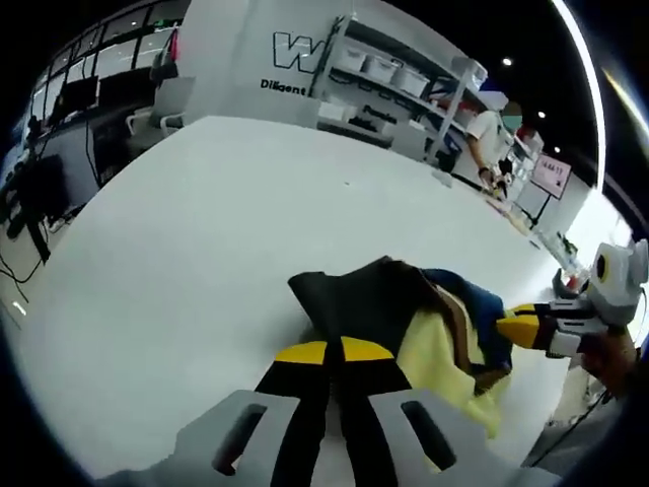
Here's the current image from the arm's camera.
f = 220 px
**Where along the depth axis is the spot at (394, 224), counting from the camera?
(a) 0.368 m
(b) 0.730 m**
(a) 0.368 m

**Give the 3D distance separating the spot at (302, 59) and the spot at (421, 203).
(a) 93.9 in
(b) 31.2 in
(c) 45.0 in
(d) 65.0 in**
(a) 93.9 in

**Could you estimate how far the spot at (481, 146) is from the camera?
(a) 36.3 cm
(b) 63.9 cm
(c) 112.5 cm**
(c) 112.5 cm

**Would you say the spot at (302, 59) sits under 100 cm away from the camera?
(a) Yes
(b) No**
(b) No

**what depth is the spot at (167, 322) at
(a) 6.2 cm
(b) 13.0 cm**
(b) 13.0 cm

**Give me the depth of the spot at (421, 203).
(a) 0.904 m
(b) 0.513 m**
(b) 0.513 m

